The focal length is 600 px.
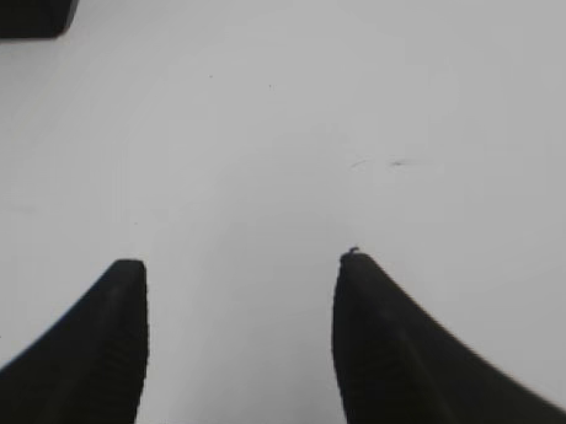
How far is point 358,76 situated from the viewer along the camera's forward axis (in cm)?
41.0

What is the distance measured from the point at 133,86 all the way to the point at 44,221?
0.109 meters

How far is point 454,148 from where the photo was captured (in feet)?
1.269

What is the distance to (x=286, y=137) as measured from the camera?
1.240 feet

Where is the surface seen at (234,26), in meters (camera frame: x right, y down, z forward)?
(-0.035, -0.132, 0.423)

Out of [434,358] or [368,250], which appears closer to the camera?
[434,358]

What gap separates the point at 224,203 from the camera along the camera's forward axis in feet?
1.144

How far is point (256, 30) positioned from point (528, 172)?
0.667 ft

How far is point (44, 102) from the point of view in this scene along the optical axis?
37.3 centimetres

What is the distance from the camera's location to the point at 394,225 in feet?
1.158

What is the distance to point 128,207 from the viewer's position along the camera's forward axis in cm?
34.1

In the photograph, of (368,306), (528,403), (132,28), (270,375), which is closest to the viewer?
(528,403)

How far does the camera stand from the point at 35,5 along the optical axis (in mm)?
386

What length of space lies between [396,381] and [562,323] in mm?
284

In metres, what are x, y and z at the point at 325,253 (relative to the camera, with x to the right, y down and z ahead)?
(0.023, 0.023, 0.339)

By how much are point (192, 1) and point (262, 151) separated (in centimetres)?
14.2

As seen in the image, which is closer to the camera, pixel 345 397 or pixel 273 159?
pixel 345 397

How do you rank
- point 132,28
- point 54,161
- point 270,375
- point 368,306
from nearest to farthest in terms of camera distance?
point 368,306 → point 270,375 → point 54,161 → point 132,28

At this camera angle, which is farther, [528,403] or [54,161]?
[54,161]

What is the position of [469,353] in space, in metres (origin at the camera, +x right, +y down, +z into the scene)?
(0.026, 0.020, 0.087)

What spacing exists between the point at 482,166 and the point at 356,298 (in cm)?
30.3

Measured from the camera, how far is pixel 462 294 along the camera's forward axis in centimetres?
33.6

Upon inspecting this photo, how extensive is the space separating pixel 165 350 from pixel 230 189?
0.331ft
